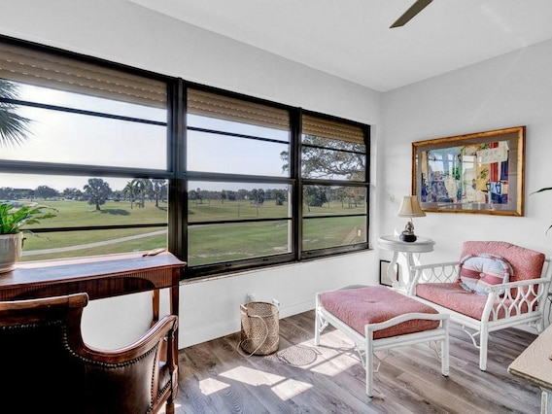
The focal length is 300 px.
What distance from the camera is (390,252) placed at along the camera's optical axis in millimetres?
4123

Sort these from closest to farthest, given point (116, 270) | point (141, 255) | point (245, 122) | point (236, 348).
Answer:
point (116, 270)
point (141, 255)
point (236, 348)
point (245, 122)

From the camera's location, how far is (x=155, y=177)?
2438 millimetres

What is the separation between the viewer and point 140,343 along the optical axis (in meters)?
1.19

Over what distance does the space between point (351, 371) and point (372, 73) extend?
10.1ft

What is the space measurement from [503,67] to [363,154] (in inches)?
64.7

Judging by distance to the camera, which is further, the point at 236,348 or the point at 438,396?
the point at 236,348

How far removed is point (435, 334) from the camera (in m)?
2.16

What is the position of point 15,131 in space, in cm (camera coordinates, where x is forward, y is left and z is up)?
(192, 171, 49)

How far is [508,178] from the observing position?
3085 millimetres

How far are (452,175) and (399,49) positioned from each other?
4.86 feet

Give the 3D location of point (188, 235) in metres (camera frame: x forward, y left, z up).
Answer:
(2.63, 0.77, -0.25)

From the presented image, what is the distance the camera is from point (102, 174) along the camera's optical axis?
2.21m

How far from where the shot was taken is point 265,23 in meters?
2.52

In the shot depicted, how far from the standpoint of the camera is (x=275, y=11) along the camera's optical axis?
7.72ft

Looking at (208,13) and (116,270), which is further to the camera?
(208,13)

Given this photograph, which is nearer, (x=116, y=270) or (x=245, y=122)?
(x=116, y=270)

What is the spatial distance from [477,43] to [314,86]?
153 cm

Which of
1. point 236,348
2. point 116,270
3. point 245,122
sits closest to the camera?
point 116,270

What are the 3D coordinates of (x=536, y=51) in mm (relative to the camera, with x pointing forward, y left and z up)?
(2915, -2397, 1428)

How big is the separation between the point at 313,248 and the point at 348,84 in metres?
2.03

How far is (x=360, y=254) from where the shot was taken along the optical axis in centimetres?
394

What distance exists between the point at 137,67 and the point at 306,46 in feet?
5.07
